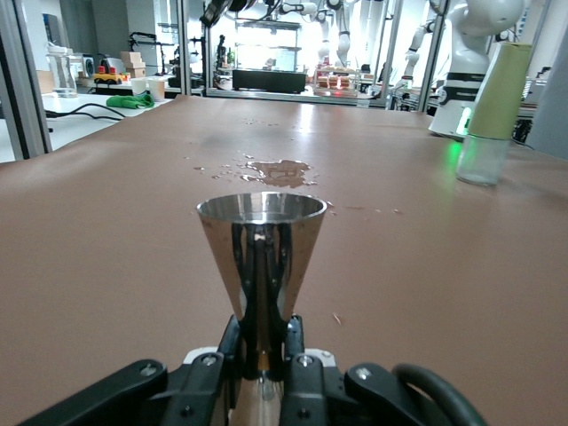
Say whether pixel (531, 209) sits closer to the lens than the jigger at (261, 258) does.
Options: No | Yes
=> No
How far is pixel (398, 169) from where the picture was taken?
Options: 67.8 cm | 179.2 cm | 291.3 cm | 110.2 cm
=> 67.8 cm
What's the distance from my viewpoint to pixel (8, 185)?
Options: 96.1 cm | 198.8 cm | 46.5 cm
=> 46.5 cm
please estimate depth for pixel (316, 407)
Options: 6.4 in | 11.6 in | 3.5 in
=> 3.5 in
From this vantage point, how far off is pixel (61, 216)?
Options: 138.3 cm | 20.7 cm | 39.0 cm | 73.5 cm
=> 39.0 cm
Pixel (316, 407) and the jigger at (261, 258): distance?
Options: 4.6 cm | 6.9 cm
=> 4.6 cm
